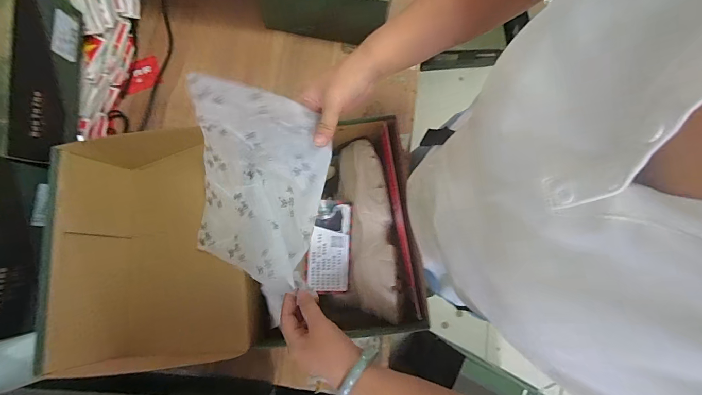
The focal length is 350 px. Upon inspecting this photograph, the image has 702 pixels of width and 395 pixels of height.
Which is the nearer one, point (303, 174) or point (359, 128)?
point (303, 174)

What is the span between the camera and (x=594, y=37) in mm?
203

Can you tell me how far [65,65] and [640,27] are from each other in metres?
0.711

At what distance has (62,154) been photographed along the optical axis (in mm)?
523

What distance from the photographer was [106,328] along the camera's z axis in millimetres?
529

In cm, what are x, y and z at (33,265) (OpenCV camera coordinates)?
(-47.8, 10.3, 50.5)

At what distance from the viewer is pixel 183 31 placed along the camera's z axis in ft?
2.300

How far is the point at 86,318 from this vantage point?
51.5 centimetres

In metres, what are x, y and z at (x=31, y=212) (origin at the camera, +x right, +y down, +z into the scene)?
(-0.488, 0.024, 0.514)

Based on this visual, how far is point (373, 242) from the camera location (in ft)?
1.722

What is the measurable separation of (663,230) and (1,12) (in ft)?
2.381

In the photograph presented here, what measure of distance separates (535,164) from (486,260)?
0.085 meters

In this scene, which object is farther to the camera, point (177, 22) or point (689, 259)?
point (177, 22)

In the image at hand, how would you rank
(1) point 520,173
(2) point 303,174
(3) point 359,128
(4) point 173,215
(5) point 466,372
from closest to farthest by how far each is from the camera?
(1) point 520,173 < (2) point 303,174 < (3) point 359,128 < (4) point 173,215 < (5) point 466,372

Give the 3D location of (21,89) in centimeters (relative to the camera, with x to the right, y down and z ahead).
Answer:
(-46.6, -15.2, 48.1)

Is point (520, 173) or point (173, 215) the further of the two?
point (173, 215)

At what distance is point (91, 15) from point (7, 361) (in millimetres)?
592

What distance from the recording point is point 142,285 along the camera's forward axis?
59.2 cm

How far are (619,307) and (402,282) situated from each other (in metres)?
0.368

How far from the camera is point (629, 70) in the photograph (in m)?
0.188

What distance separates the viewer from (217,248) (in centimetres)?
50.2

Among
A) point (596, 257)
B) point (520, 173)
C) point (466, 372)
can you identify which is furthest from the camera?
point (466, 372)

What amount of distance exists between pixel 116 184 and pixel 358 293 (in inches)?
17.90
